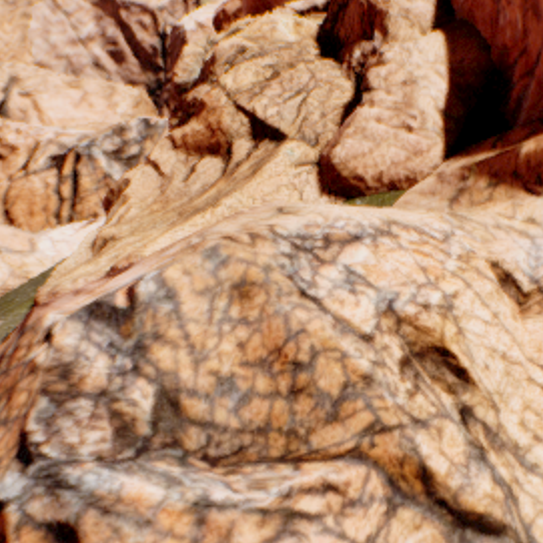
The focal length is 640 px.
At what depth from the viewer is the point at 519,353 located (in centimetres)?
453

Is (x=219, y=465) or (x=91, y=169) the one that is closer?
(x=219, y=465)

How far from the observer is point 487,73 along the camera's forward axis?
27.8ft

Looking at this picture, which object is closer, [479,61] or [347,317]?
[347,317]

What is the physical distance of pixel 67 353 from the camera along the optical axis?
3983 mm

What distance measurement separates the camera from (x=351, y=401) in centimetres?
356

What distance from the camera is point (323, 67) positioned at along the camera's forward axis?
396 inches

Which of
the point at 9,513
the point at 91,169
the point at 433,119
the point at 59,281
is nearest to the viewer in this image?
the point at 9,513

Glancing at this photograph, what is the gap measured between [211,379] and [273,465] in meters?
0.65

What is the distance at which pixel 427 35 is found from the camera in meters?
9.15

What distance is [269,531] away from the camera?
315 cm

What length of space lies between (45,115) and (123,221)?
56335mm

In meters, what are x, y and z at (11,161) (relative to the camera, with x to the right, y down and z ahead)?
(-11.39, -4.64, 31.56)

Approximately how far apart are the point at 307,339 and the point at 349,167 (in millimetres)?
4766

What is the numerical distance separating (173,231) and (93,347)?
13.9 ft

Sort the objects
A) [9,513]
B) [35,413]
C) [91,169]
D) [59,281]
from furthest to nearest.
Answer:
[91,169]
[59,281]
[35,413]
[9,513]

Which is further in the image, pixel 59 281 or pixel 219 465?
pixel 59 281

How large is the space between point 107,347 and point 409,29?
7193 millimetres

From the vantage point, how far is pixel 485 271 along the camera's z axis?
4.79 metres

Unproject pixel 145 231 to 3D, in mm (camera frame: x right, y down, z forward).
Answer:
(-1627, -473, 9046)

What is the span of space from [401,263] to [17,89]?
2525 inches

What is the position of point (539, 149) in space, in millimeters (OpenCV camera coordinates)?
(2909, -1296, 6804)

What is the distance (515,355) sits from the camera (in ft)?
14.6
